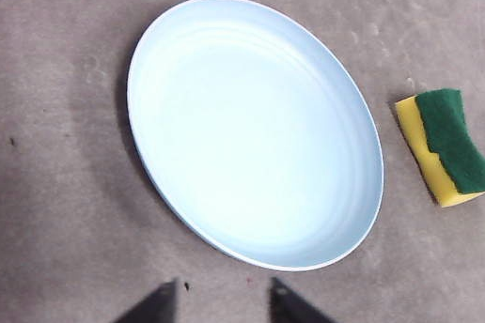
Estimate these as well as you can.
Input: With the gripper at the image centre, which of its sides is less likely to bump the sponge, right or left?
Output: left
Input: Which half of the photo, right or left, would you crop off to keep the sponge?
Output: left
